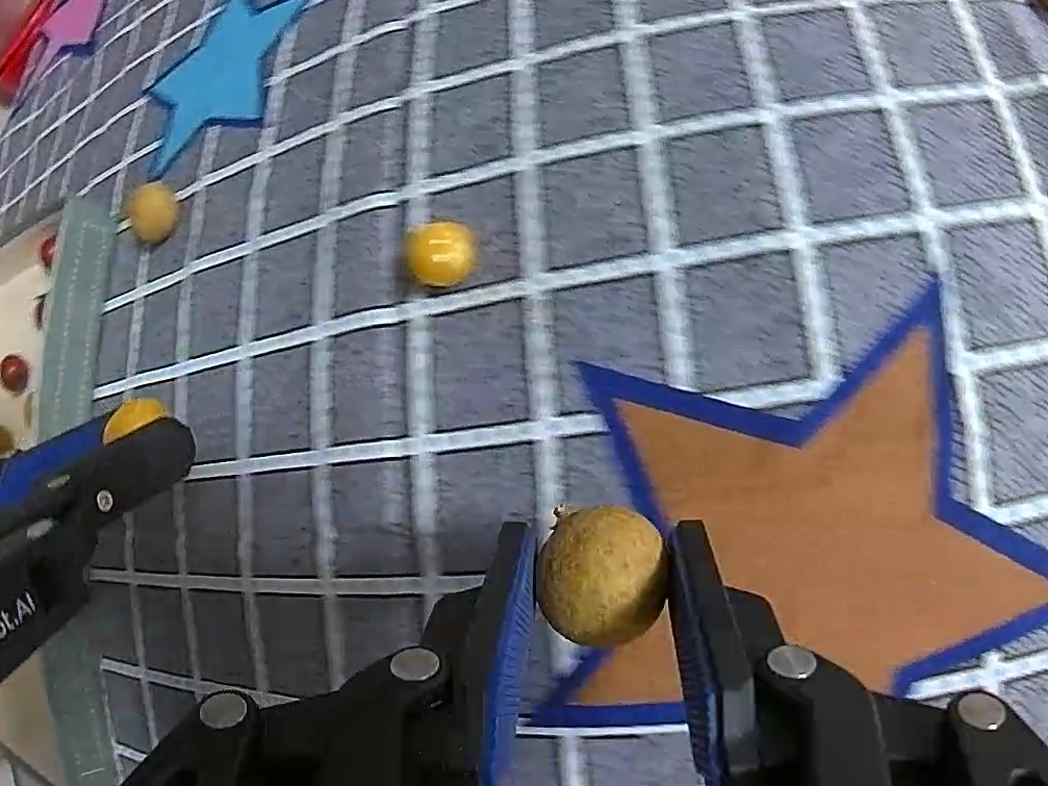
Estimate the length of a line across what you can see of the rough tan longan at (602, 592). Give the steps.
True span ~ 2.6 cm
Edges: (602, 505), (602, 648)
Span in pixels = 648 - 505 = 143 px
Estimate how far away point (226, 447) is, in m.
0.207
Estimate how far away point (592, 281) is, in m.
0.184
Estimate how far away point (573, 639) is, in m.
0.111
